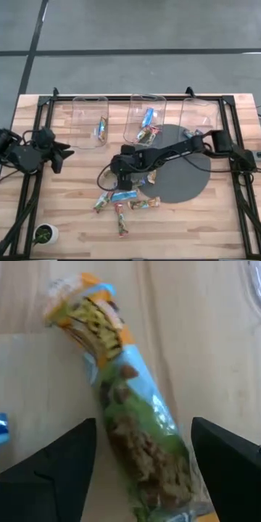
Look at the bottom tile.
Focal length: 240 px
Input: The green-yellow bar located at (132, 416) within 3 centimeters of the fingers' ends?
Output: yep
